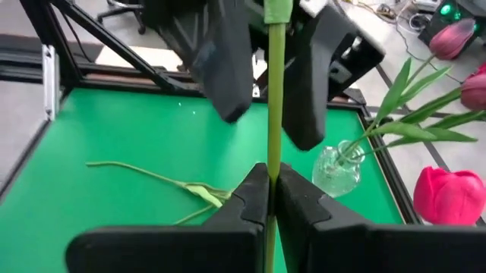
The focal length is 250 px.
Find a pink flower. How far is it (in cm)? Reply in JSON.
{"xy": [449, 40], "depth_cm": 29.2}
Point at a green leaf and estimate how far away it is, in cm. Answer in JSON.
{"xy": [389, 106], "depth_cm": 35.8}
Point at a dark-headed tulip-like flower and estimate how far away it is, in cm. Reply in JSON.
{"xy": [473, 88], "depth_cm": 22.4}
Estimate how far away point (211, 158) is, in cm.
51.9
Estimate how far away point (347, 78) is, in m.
0.17
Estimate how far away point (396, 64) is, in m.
2.47
